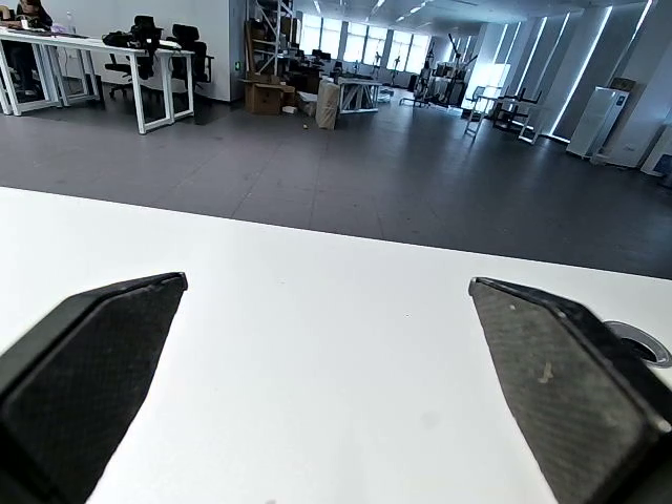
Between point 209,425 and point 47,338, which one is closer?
point 47,338

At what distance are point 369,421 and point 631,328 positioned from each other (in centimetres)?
30.1

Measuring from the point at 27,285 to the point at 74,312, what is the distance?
0.258m

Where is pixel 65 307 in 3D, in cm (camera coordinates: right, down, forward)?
(-5.5, 0.8, 6.4)

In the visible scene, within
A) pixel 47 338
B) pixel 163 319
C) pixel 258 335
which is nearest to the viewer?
pixel 47 338

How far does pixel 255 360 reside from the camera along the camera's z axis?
21.5 cm

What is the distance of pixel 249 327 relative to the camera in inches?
9.40

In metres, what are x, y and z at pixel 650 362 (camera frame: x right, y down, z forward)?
(0.272, 0.081, 0.274)

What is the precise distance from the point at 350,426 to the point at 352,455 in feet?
0.052

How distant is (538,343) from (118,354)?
89 mm

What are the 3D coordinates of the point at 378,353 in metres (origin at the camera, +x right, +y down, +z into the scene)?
(0.030, 0.063, 0.237)

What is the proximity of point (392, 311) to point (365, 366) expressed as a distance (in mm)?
70

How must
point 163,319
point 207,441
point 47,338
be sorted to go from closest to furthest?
1. point 47,338
2. point 163,319
3. point 207,441

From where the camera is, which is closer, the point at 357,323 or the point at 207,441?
the point at 207,441

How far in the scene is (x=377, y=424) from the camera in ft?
0.625

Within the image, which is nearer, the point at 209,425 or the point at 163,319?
the point at 163,319

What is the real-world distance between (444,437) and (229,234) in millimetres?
275

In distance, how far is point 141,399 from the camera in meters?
0.077

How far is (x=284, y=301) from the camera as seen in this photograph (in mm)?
269

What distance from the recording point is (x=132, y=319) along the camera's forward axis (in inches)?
2.90

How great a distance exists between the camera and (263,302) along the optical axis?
264 millimetres

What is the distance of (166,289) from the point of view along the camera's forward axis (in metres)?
0.089

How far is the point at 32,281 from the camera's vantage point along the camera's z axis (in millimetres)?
244
